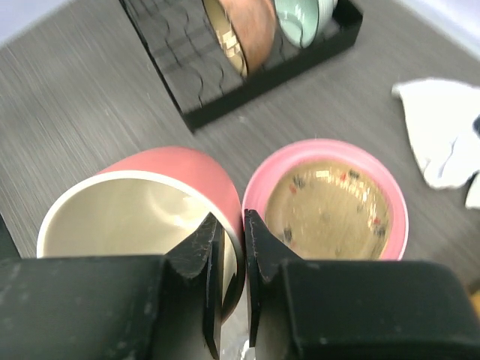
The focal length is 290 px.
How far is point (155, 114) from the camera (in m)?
0.460
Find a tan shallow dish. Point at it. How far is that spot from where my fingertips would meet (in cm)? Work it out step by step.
Where the fingertips would meet: pixel (235, 215), depth ≈ 14.9 cm
Tan shallow dish: pixel (327, 211), depth ≈ 37.3 cm
Ahead = object depth − fingertip depth = 37.3 − 14.9 = 22.4 cm
Right of the fingertips ≈ 11.2 cm
Down from the fingertips ≈ 2.3 cm
Total distance = √(ahead² + right² + down²) = √(22.4² + 11.2² + 2.3²) = 25.1 cm
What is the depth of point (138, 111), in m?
0.465
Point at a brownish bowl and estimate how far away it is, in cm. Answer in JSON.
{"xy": [244, 24], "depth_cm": 34.1}
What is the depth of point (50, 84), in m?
0.502
